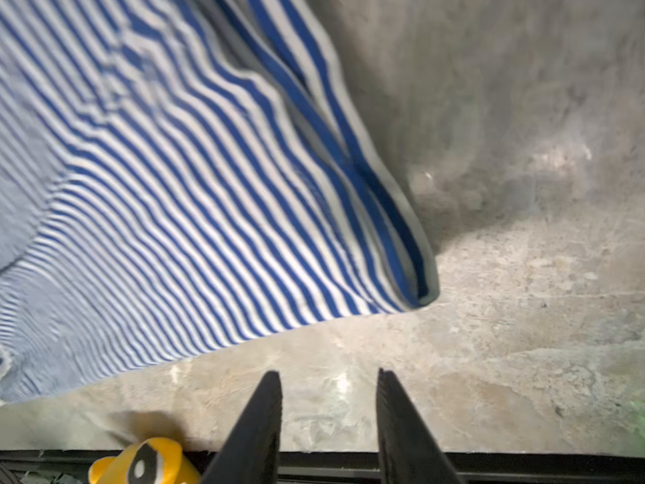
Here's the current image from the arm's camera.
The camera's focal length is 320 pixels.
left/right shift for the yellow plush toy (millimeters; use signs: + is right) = -131
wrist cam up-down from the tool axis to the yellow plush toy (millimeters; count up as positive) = -188
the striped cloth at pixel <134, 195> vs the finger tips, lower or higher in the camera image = higher
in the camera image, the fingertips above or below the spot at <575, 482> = above
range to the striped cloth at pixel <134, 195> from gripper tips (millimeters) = 113
